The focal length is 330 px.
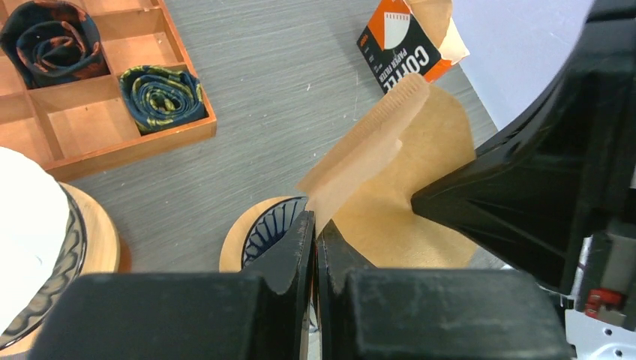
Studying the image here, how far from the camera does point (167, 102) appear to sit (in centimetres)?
39.1

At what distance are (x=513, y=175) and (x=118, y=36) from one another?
0.49 meters

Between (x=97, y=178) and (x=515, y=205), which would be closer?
(x=515, y=205)

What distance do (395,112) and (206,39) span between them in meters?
0.43

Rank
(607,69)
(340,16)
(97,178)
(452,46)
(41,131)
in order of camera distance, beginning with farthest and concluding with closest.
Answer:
(340,16) > (452,46) > (97,178) > (41,131) > (607,69)

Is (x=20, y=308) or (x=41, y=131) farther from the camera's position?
(x=41, y=131)

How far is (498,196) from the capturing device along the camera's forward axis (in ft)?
0.45

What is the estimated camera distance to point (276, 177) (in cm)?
44.9

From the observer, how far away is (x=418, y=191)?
173 millimetres

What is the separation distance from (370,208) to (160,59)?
0.41 m

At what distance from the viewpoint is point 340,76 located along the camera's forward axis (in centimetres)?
53.3

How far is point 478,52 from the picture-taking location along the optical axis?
64.3cm

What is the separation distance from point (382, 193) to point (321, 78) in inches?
15.47

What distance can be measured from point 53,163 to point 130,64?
6.66 inches

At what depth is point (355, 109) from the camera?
524 millimetres

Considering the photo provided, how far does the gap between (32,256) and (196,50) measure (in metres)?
0.38

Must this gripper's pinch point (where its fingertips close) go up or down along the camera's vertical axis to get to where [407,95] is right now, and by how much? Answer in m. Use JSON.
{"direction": "up", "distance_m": 0.054}

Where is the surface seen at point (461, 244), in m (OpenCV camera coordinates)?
(0.082, 0.036, 0.185)

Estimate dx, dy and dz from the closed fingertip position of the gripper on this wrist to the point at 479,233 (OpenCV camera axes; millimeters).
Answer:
(83, 8, 10)

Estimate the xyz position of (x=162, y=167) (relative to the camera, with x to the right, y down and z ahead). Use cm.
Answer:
(-19.5, -1.8, 40.4)

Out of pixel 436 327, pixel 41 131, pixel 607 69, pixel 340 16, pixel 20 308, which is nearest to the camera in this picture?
pixel 436 327

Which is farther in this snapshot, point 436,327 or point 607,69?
point 607,69

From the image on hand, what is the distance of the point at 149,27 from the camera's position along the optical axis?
0.43 meters

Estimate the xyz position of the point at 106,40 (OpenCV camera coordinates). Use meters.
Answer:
(-0.278, -0.186, 0.422)

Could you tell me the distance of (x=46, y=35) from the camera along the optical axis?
0.35 metres

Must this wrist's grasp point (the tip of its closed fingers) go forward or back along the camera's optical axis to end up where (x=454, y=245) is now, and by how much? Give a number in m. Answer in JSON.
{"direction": "forward", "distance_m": 0.035}

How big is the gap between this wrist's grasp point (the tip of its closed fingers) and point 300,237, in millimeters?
42
